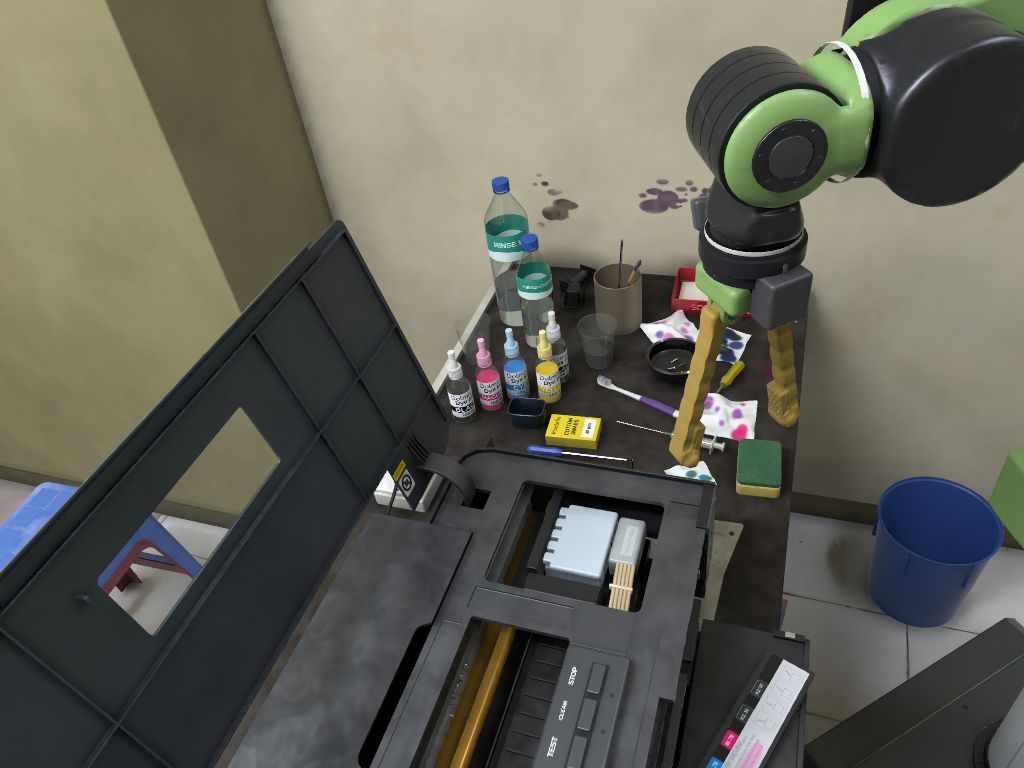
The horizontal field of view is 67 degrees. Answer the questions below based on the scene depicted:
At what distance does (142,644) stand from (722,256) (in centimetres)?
53.2

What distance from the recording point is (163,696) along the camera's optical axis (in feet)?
2.08

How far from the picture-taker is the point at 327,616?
2.888 ft

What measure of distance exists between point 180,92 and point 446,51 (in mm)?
496

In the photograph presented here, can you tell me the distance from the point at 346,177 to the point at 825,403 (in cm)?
121.6

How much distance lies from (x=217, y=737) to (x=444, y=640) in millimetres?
253

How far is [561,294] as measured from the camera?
1.68m

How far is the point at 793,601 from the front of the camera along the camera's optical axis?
1854mm

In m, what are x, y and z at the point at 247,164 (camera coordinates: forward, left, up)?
(1.567, 0.533, 0.442)

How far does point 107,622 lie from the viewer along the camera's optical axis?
0.59 meters

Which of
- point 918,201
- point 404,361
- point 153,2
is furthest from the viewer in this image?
point 153,2

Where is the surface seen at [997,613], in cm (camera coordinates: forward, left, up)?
(176.9, -110.4, -52.2)

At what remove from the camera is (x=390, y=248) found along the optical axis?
188.9 centimetres

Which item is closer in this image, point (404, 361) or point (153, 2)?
point (404, 361)

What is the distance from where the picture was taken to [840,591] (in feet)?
6.10

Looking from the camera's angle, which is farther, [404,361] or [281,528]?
[404,361]

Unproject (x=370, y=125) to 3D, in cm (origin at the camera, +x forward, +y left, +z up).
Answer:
(167.7, 30.5, 55.7)

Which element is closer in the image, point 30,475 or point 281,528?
point 281,528

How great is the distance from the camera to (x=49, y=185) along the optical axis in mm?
1531

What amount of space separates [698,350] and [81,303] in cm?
163.4

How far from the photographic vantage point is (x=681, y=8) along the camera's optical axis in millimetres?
1327

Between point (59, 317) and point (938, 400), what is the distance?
2.00 metres

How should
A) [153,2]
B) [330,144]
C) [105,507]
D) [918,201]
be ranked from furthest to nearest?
[330,144] → [153,2] → [105,507] → [918,201]
